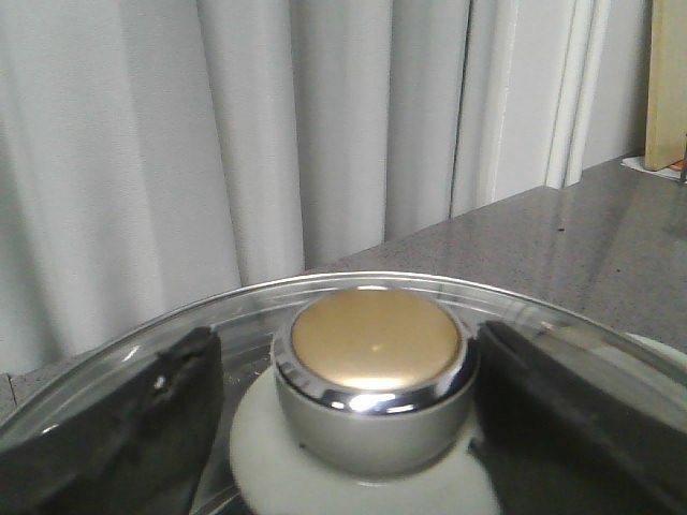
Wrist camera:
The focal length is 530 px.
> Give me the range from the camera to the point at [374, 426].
Looks like 93 mm.
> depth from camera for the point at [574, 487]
72 mm from the camera.
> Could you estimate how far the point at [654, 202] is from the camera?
Somewhere near 719 mm.
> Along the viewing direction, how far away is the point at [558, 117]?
About 755 mm.
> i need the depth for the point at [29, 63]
Somewhere near 349 mm.
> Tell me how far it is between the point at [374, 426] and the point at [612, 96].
Somewhere around 884 mm.
